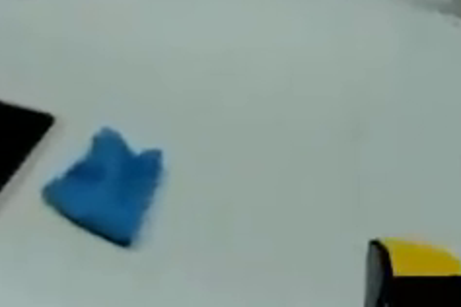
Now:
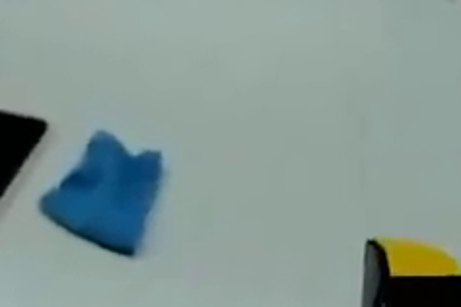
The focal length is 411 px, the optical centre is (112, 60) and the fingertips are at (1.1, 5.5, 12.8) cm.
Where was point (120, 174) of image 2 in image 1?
[122, 170]
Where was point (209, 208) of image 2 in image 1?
[205, 208]
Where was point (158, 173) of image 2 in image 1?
[158, 172]
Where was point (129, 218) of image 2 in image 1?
[129, 213]
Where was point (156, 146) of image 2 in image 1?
[158, 145]
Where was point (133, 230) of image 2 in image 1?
[132, 224]
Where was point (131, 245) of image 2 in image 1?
[129, 238]
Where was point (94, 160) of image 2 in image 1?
[98, 155]
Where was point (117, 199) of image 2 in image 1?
[119, 194]
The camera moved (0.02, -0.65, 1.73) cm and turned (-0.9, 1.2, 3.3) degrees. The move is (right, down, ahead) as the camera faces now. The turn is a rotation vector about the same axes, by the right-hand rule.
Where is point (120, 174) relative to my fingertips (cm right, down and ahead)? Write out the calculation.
Match in image 1: (122, 170)
Lens distortion: too large to triangulate
Depth by eye ≈ 34.1 cm
Right of the camera ≈ 0.7 cm
Down from the camera ≈ 9.8 cm
From the fingertips = (right, down, depth) − fingertips = (0.7, 9.8, 34.1) − (1.1, 5.5, 12.8) = (-0.4, 4.3, 21.3) cm
Between the fingers? no
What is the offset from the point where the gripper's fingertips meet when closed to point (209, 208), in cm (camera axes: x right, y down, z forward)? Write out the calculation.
Match in image 1: (205, 208)
Lens distortion: too large to triangulate
Depth by eye ≈ 31.6 cm
Right of the camera ≈ 8.0 cm
Down from the camera ≈ 12.2 cm
From the fingertips = (right, down, depth) − fingertips = (8.0, 12.2, 31.6) − (1.1, 5.5, 12.8) = (6.9, 6.7, 18.8) cm
Between the fingers? no
